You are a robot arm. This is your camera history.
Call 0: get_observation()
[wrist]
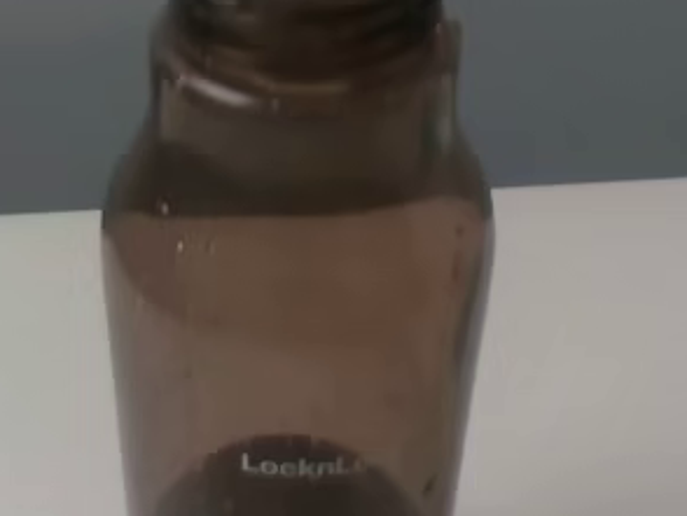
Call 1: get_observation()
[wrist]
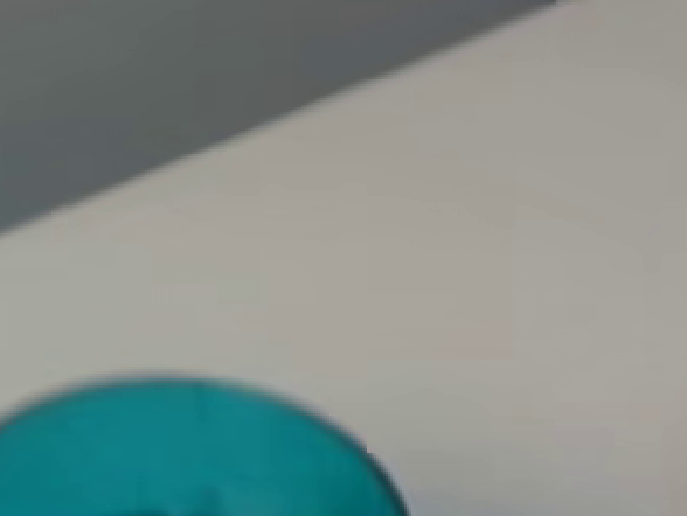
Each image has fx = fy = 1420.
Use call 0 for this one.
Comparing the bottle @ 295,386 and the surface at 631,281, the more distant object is the surface at 631,281.
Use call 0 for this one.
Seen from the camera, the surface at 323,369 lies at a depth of 22.4 cm.
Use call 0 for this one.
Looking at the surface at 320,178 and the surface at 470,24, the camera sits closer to the surface at 320,178.
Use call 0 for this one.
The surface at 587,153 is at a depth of 66.1 cm.
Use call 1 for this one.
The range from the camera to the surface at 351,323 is 40.4 cm.
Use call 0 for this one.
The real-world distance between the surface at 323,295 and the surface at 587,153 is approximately 46.2 cm.
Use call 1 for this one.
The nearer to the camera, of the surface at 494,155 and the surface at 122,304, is the surface at 122,304.
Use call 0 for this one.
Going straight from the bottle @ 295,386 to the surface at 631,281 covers 28.3 cm.
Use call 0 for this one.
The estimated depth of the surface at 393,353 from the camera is 22.6 cm.
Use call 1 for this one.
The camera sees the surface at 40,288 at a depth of 40.1 cm.
